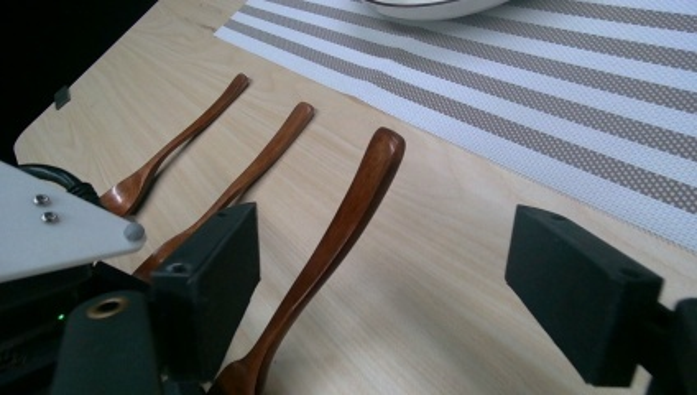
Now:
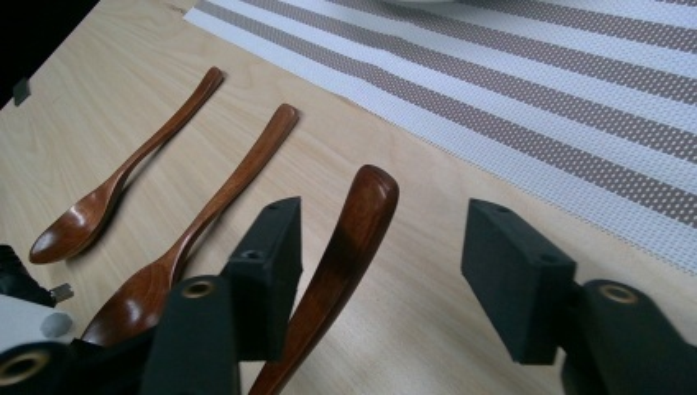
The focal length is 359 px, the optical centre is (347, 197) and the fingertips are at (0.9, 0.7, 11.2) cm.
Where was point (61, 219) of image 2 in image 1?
[102, 199]
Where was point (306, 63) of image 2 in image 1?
[321, 70]
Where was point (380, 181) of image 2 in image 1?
[391, 137]
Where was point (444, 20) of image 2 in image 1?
[442, 36]
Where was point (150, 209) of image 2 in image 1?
[179, 192]
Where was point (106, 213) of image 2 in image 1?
[139, 194]
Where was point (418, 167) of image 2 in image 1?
[414, 150]
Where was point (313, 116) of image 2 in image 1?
[326, 112]
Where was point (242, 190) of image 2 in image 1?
[263, 172]
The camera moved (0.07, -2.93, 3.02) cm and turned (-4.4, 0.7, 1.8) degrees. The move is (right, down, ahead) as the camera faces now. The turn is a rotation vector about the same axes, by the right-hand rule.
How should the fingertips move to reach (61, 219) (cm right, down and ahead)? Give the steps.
Same point in image 1: (102, 199)
Lens distortion: small
With the camera's turn undone = (102, 199) rotated by (4.4, -0.7, -1.8) degrees = (95, 179)
Disparity in y = 179 - 219 = -40 px
Pixels from centre = 179 - 197 = -18 px
Depth = (focal length × move down - pixels from centre × move ahead) / disparity = (359 × (-2.93) - (-18) × 3.02) / (-40) = (-1051.87 - (-54.36)) / (-40) = -997.51 / (-40) = 24.9 cm
Right of the camera ≈ -20.1 cm
Down from the camera ≈ 1.6 cm
From the fingertips = (right, down, depth) - fingertips = (-20.1, 1.6, 24.9) - (0.9, 0.7, 11.2) = (-21.0, 0.9, 13.7) cm
Would closing now pinch that exact spot? no
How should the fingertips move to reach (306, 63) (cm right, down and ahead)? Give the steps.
Same point in image 1: (321, 70)
Lens distortion: small
With the camera's turn undone = (321, 70) rotated by (4.4, -0.7, -1.8) degrees = (311, 39)
Disparity in y = 39 - 63 = -24 px
Pixels from centre = 39 - 197 = -158 px
Depth = (focal length × move down - pixels from centre × move ahead) / disparity = (359 × (-2.93) - (-158) × 3.02) / (-24) = (-1051.87 - (-477.16)) / (-24) = -574.71 / (-24) = 23.9 cm
Right of the camera = (x - centre x) × depth / focal length = (306 - 347) × 23.9 / 359 = -2.7 cm
Down from the camera = (y - centre y) × depth / focal length = (63 - 197) × 23.9 / 359 = -8.9 cm
From the fingertips = (right, down, depth) - fingertips = (-2.7, -8.9, 23.9) - (0.9, 0.7, 11.2) = (-3.6, -9.6, 12.7) cm
Would closing now pinch that exact spot? no
